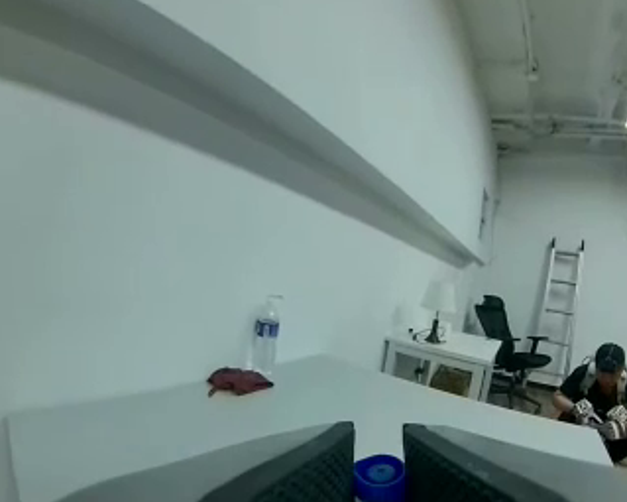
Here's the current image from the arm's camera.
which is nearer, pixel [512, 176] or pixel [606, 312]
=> Pixel [606, 312].
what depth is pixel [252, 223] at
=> Roughly 0.76 meters.
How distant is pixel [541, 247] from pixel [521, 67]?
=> Roughly 1.98 meters.
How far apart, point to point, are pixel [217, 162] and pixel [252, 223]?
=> Roughly 0.17 meters.
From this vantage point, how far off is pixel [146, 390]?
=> Roughly 0.57 meters.
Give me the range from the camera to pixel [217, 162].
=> Roughly 0.66 meters.
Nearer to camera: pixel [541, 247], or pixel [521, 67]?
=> Pixel [521, 67].
